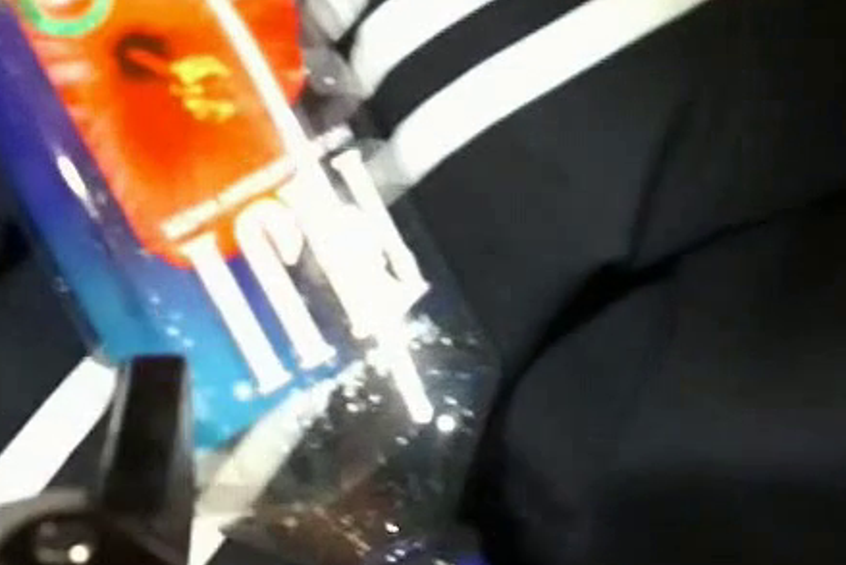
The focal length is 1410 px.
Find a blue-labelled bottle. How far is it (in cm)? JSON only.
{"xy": [151, 89], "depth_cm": 24.3}
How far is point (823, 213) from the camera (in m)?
0.250
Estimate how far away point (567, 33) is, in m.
0.254
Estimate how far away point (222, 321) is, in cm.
24.8
